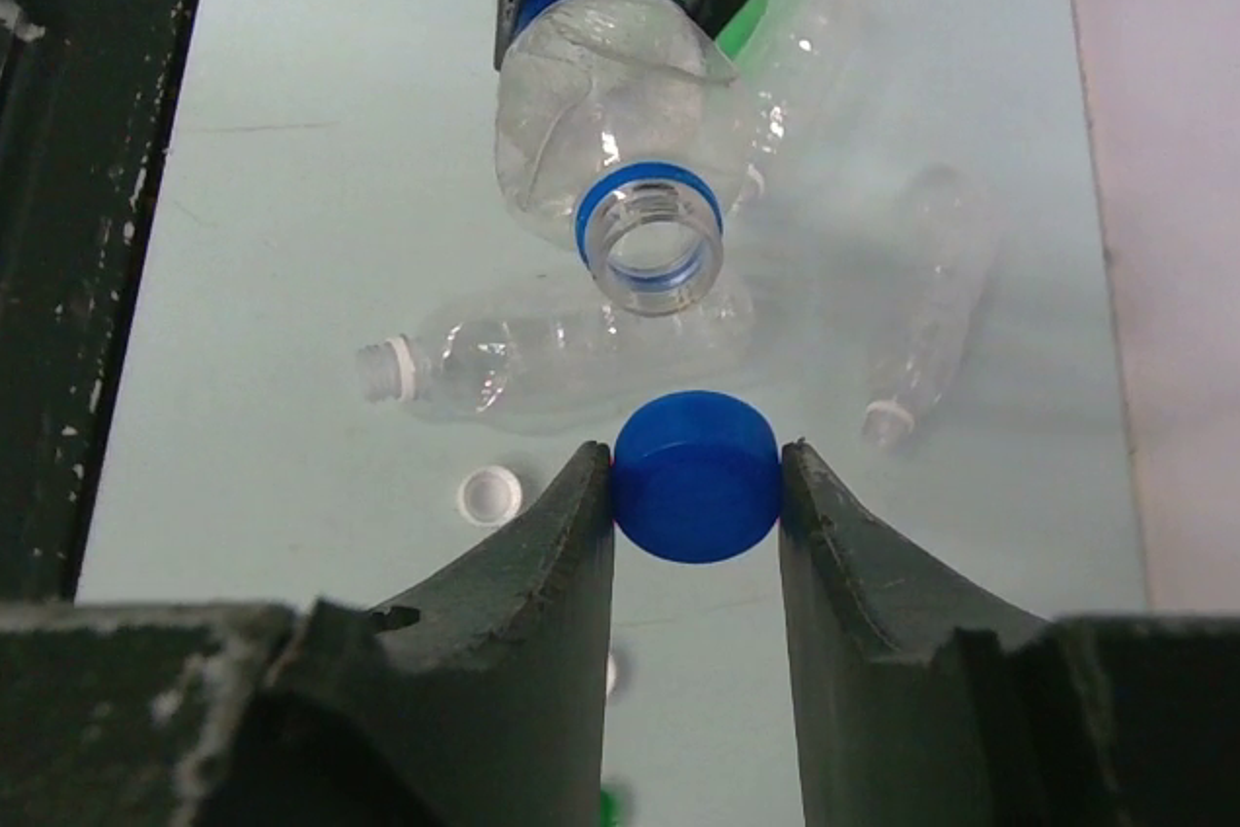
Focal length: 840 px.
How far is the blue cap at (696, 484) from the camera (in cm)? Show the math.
True size ~ 2.9 cm
Endpoints: (696, 393), (696, 562)
Size in the image = 562 - 393 = 169 px
Depth = focal length * true size / size in the image = 840 * 2.9 / 169 = 14.4 cm
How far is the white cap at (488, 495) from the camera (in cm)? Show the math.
True size ~ 3.3 cm
Endpoints: (457, 495), (521, 495)
Size in the image = 521 - 457 = 64 px
Depth = focal length * true size / size in the image = 840 * 3.3 / 64 = 43.3 cm
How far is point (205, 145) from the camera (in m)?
0.413
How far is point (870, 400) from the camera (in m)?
0.578
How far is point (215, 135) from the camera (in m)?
0.416
